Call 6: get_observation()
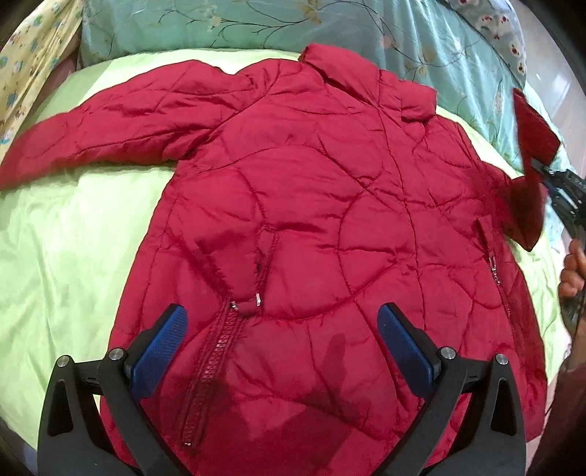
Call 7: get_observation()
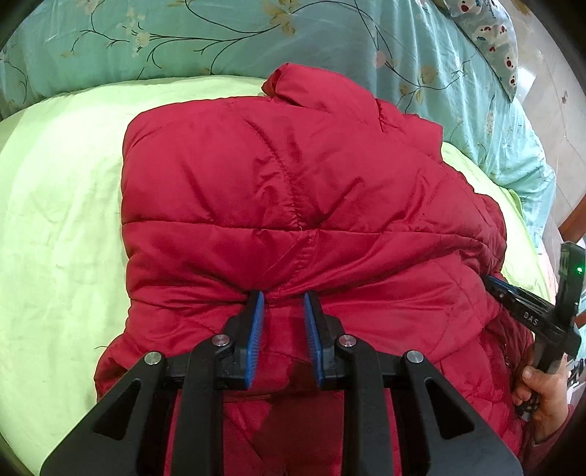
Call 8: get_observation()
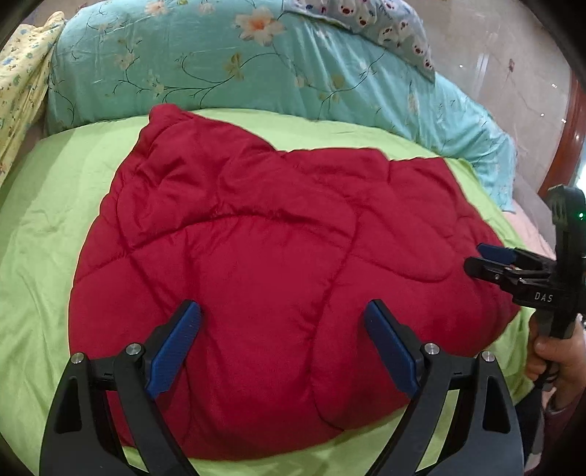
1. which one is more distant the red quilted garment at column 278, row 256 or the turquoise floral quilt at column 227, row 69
the turquoise floral quilt
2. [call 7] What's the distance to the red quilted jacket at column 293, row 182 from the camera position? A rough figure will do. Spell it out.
eleven centimetres
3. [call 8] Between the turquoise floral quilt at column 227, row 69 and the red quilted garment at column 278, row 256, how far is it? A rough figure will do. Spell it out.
forty-seven centimetres
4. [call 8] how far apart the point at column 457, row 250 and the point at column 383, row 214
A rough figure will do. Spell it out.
nine centimetres
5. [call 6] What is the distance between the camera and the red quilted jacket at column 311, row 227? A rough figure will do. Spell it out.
seventeen centimetres
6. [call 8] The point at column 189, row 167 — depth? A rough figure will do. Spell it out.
fifteen centimetres
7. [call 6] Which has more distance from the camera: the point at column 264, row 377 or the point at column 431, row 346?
the point at column 264, row 377
